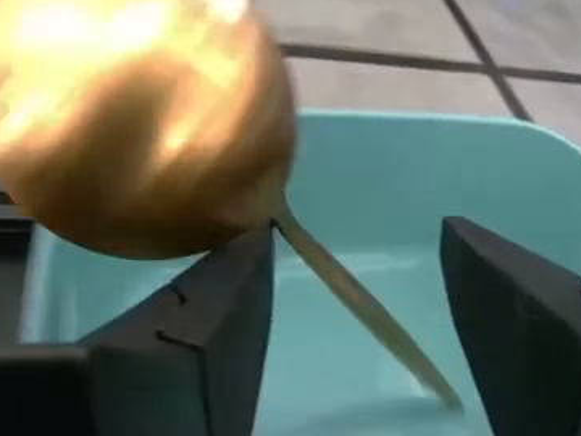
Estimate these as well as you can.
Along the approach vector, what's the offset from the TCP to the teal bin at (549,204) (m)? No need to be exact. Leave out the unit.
0.11

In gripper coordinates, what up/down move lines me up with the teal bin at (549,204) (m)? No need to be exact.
down: 0.04

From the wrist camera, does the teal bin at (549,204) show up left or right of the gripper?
right

